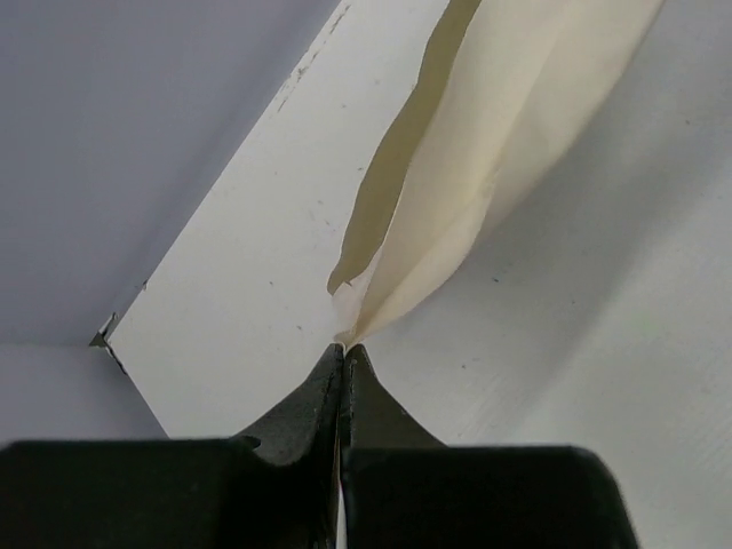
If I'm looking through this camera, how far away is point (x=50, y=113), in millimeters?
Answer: 406 millimeters.
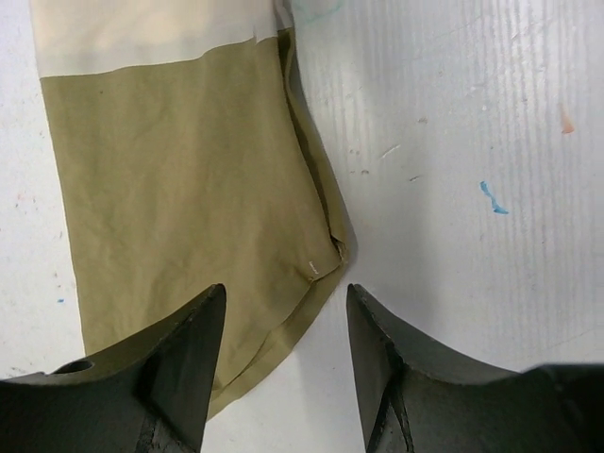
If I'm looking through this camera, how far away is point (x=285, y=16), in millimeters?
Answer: 161 millimeters.
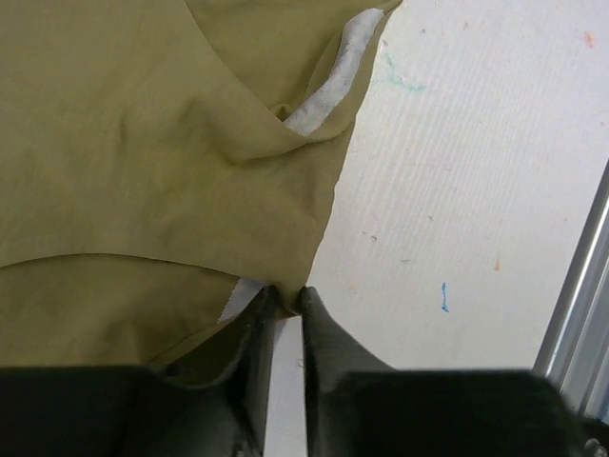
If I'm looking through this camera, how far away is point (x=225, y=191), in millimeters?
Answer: 141 millimeters.
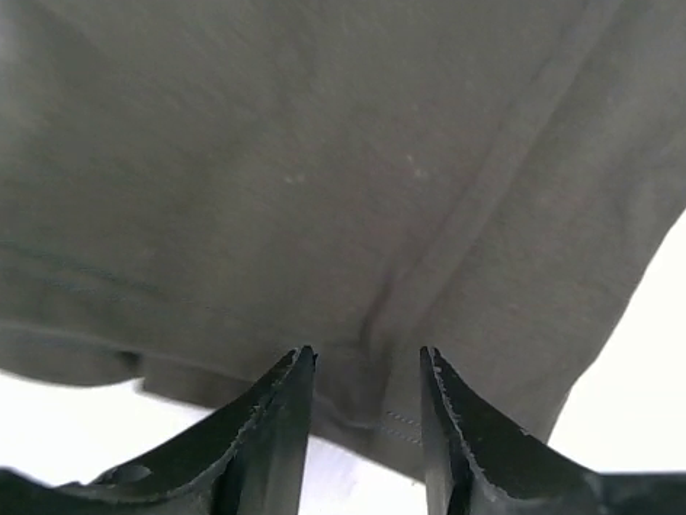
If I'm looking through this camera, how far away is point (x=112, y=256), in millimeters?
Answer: 158 millimeters.
